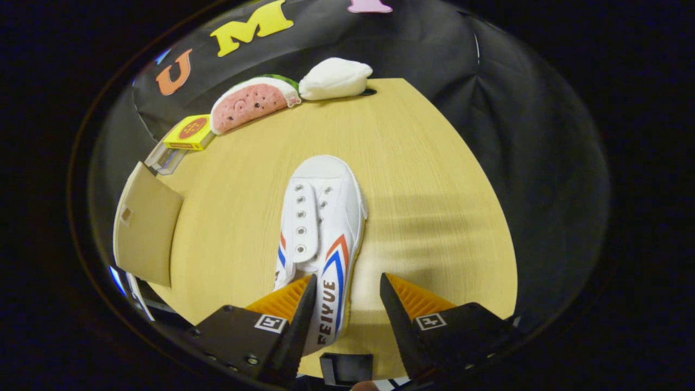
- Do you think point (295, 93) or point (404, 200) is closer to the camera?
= point (404, 200)
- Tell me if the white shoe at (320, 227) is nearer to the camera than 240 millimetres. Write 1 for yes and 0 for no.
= 1
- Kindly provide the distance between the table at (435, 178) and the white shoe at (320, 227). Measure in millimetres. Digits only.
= 154
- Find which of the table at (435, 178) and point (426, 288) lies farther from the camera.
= table at (435, 178)
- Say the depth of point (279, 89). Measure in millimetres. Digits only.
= 344
